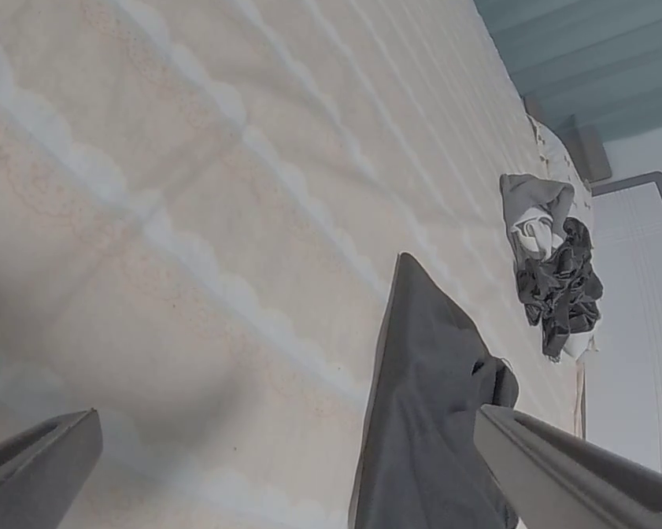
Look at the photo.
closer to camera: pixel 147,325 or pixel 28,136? pixel 28,136
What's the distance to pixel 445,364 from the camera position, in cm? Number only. 31.1
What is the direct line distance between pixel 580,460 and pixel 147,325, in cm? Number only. 13.5
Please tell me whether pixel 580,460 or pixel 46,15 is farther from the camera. pixel 46,15
